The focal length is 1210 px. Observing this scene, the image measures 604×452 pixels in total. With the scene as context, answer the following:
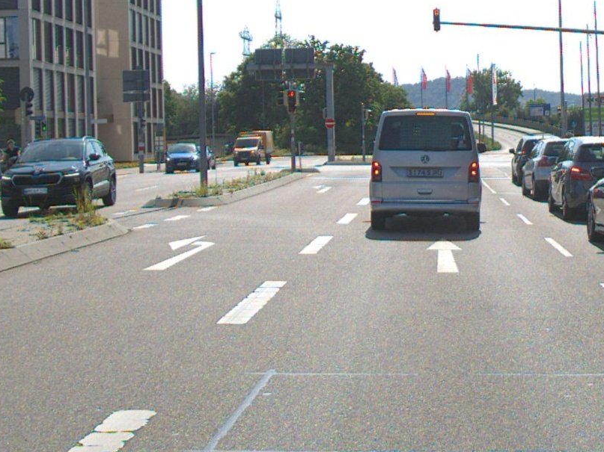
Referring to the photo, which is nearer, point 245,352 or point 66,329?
point 245,352

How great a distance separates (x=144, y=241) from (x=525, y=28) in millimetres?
32232

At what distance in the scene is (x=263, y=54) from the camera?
74.8m

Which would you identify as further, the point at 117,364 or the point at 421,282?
the point at 421,282

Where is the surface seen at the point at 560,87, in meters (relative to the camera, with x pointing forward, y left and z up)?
(73.59, -15.98, 8.16)

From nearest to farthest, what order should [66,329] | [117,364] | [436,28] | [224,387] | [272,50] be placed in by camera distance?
[224,387] < [117,364] < [66,329] < [436,28] < [272,50]

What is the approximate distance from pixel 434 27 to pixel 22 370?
134 feet

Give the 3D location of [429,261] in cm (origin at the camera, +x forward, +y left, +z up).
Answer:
(1484, -157, -43)

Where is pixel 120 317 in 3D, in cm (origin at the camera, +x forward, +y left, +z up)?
(1045, 151, -73)

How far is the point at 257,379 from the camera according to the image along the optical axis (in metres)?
7.73

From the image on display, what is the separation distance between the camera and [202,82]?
29.8 meters

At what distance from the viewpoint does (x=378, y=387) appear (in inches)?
296

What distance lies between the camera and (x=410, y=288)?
40.4 ft

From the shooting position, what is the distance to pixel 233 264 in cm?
1477

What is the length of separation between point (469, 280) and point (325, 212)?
1241 cm

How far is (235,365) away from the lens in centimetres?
828

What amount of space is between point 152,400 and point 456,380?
1867 millimetres

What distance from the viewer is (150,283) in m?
12.8

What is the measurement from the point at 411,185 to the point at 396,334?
10002 mm

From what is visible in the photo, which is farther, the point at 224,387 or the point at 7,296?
the point at 7,296

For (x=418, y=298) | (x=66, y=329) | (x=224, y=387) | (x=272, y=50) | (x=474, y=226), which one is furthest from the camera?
(x=272, y=50)

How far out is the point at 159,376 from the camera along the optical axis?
315 inches

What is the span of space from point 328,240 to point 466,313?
7.81 metres
